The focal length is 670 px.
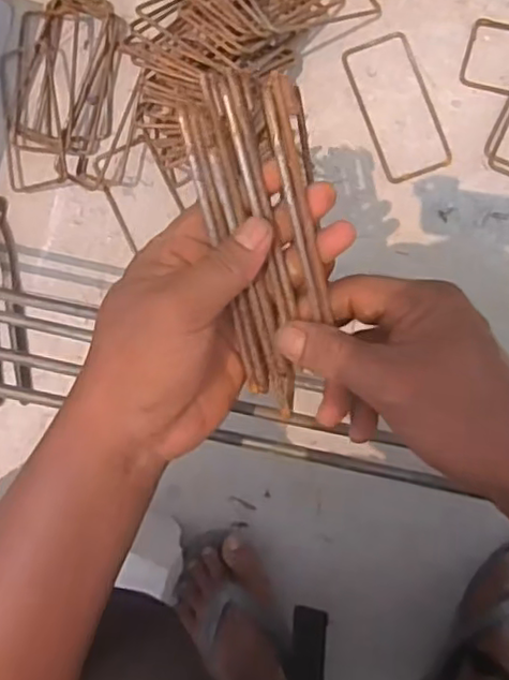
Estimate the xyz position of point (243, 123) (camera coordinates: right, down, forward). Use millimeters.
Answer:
(-5, -102, 304)

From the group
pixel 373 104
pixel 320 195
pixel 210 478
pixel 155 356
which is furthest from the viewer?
pixel 210 478

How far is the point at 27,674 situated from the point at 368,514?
0.54 meters

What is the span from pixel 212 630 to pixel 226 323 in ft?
1.74

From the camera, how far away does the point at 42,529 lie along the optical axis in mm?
298

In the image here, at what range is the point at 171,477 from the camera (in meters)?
0.82

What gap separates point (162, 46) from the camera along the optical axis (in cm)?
60.7

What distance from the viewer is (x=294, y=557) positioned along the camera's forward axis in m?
0.78

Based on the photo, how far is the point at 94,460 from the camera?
0.29m

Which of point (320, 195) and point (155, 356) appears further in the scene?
point (320, 195)

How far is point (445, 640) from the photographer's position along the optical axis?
77.0 cm

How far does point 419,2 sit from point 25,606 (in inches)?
26.40

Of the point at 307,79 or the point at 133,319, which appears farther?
the point at 307,79

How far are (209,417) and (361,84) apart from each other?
51.0 cm

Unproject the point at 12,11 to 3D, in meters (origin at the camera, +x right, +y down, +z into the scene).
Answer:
(-0.273, -0.372, 0.731)

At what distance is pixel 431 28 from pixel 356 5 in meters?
0.09

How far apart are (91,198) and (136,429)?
51.3 centimetres

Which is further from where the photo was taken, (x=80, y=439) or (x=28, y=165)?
(x=28, y=165)

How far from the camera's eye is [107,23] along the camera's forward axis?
27.68 inches

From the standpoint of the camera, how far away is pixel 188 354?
287 mm

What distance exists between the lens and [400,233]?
2.345ft

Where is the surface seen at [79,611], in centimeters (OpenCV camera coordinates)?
(-7.3, 11.2, 30.1)

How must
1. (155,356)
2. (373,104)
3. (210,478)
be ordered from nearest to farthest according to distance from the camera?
(155,356), (373,104), (210,478)
